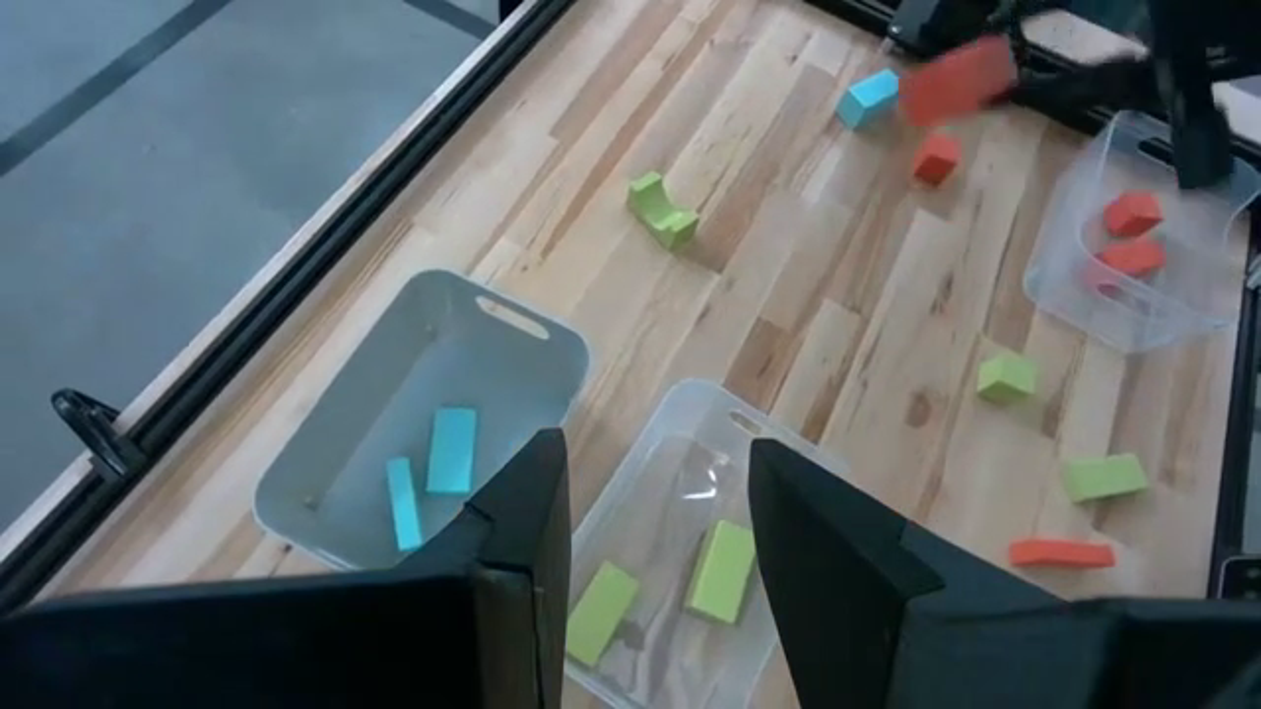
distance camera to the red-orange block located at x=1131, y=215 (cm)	60.1
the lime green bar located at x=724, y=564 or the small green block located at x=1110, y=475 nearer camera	lime green bar
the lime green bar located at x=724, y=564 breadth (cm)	3.4
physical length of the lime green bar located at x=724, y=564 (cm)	6.1
